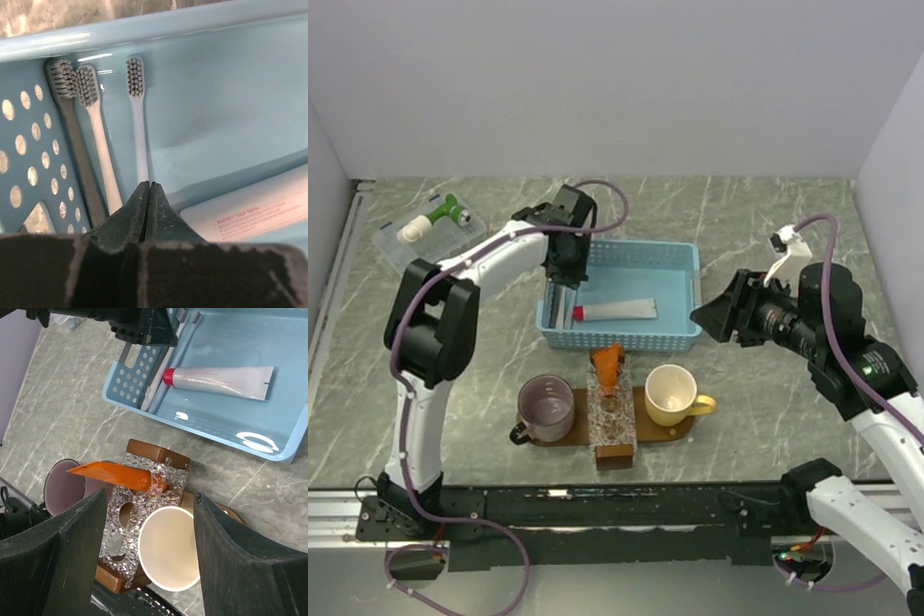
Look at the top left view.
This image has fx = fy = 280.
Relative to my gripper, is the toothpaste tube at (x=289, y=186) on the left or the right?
Right.
